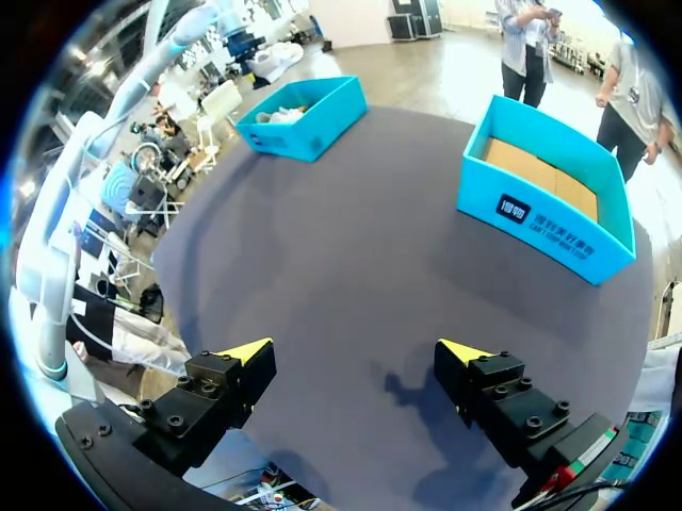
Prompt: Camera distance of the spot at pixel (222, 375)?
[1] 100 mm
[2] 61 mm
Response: 2

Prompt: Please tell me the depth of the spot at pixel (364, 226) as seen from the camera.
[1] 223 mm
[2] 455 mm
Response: 2

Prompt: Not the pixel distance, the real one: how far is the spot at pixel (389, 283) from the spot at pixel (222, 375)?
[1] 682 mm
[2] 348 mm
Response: 2

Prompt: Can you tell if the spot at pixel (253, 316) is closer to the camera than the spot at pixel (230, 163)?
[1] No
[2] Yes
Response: 2

